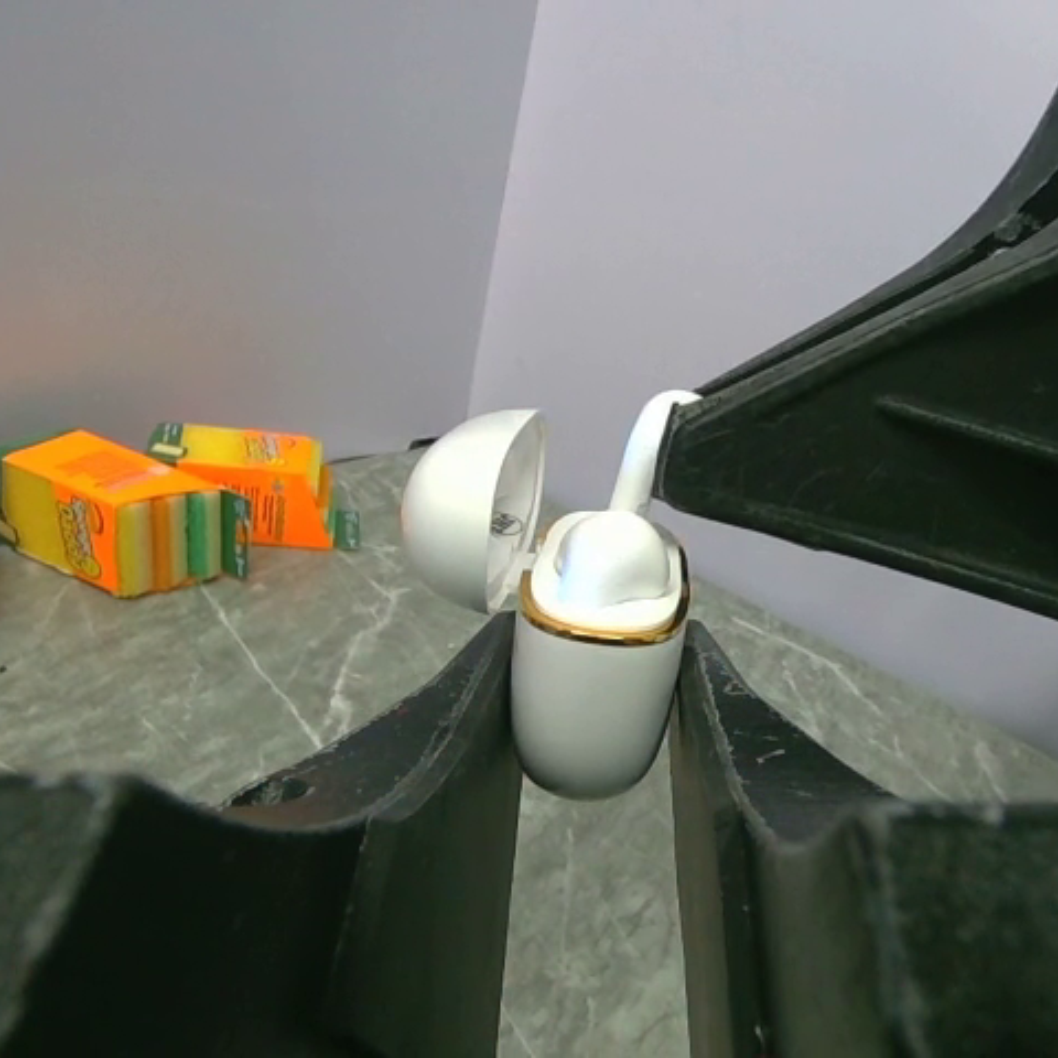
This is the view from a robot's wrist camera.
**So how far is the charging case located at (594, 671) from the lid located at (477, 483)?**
3.8 centimetres

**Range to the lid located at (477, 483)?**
12.8 centimetres

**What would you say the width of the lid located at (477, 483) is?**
2.1 centimetres

